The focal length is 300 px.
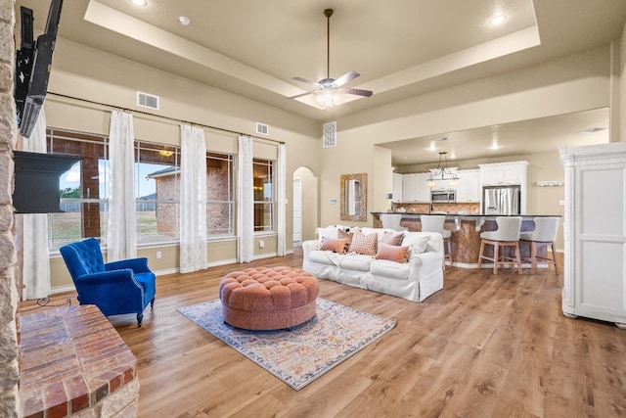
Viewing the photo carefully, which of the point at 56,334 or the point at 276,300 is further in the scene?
the point at 276,300

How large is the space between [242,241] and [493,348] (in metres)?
4.94

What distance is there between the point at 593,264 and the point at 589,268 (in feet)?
0.18

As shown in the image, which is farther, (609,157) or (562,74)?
(562,74)

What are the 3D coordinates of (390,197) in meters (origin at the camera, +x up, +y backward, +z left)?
(0.31, -7.84, -2.03)

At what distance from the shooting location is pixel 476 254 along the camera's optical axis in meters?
6.13

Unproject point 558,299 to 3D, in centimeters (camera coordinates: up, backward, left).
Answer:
(-122, -407, -332)

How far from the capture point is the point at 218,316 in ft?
11.2

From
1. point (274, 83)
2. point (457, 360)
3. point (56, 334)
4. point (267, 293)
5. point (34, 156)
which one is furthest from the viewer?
point (274, 83)

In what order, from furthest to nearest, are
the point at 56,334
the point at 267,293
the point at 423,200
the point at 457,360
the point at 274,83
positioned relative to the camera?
1. the point at 423,200
2. the point at 274,83
3. the point at 267,293
4. the point at 457,360
5. the point at 56,334

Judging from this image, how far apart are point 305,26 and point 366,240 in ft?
11.2

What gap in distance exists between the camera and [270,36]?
4.77 metres

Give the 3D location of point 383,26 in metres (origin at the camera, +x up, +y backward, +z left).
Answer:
(2.72, -4.48, -1.06)

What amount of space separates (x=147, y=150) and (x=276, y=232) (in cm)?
331

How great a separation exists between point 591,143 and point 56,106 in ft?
36.5

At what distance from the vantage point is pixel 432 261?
4.23m

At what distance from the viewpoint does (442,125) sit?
20.0ft

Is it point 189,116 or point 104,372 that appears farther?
point 189,116

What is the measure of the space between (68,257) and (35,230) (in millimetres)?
1733

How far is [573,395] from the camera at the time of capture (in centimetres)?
205

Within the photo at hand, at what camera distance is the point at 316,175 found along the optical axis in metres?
8.35

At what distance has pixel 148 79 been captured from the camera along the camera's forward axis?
203 inches

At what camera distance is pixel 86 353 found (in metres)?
1.53
